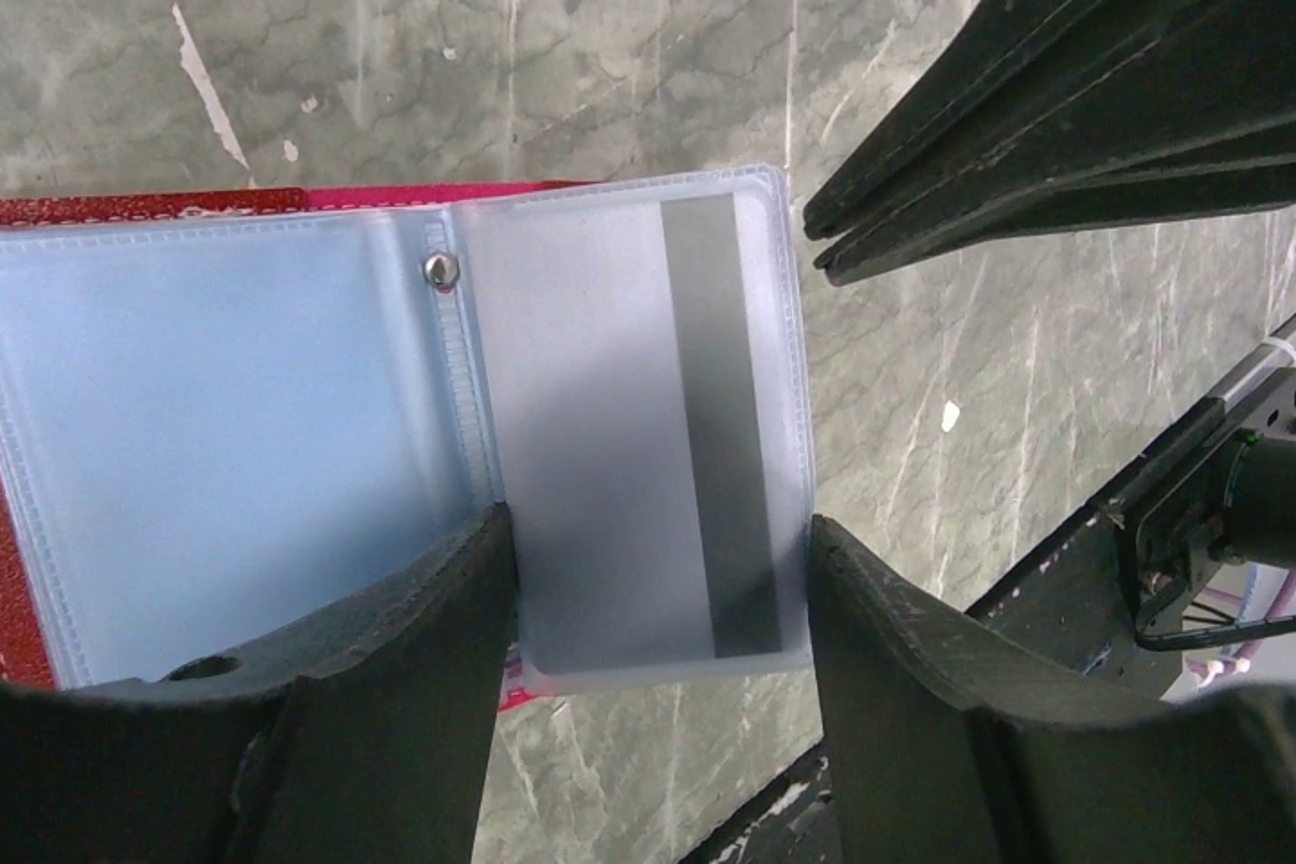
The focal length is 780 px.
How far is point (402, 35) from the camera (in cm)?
14.4
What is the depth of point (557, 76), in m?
0.16
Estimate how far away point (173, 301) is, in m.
0.12
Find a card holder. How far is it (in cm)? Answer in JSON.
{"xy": [269, 405], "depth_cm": 12.8}
